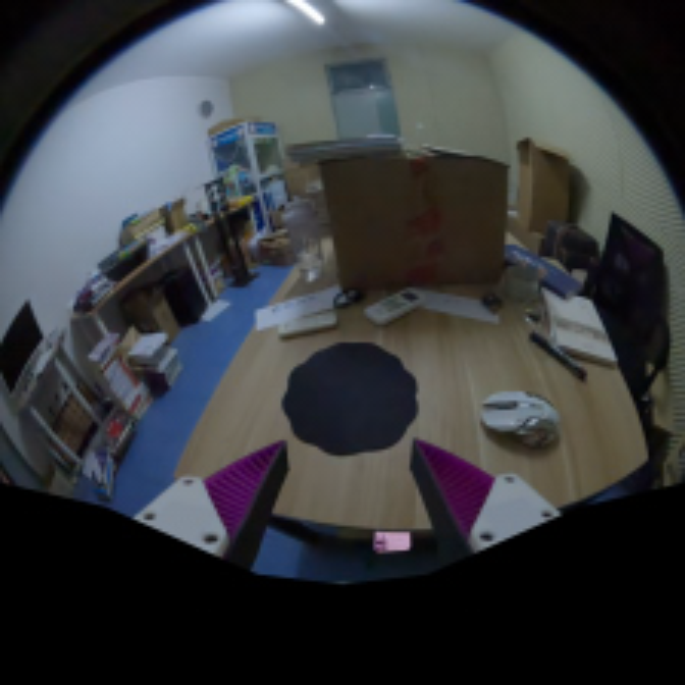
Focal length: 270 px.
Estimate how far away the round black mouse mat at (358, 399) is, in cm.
40.9
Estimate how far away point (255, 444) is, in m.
0.346
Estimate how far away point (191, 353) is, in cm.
176.7
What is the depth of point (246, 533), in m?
0.073
